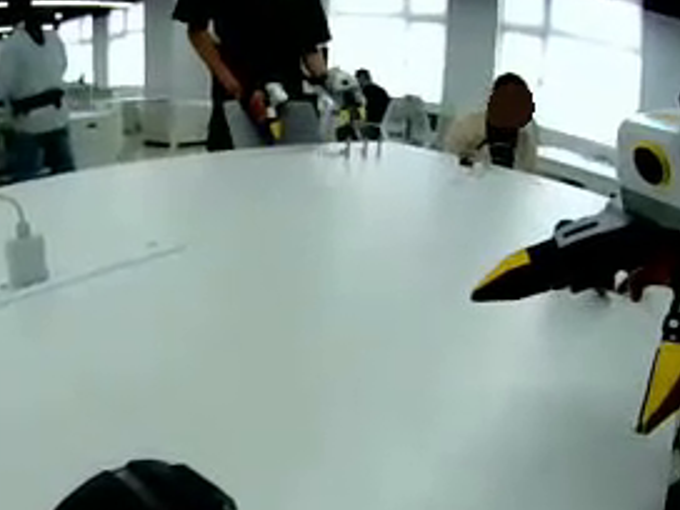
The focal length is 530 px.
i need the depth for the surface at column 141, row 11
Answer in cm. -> 590.1 cm
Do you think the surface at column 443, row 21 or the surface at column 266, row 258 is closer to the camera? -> the surface at column 266, row 258
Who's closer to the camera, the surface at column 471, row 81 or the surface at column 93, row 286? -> the surface at column 93, row 286
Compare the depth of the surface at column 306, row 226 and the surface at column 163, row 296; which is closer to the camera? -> the surface at column 163, row 296
